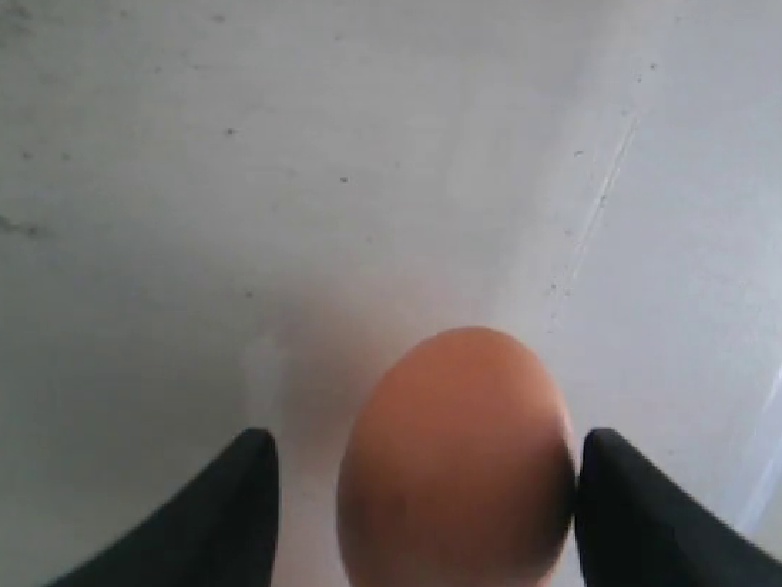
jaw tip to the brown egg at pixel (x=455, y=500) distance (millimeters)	15
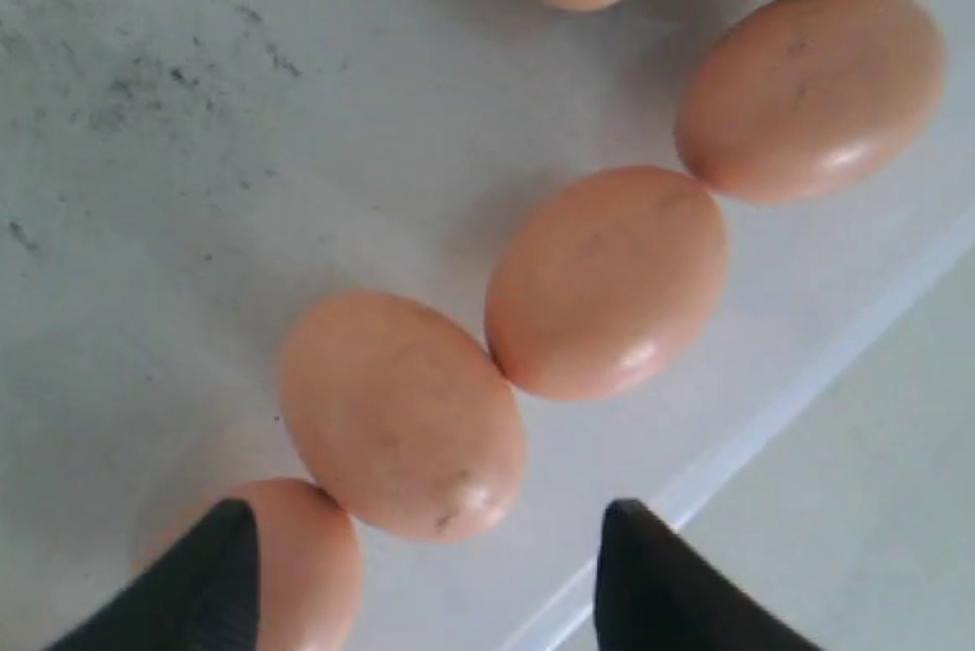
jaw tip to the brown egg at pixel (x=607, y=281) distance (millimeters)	67
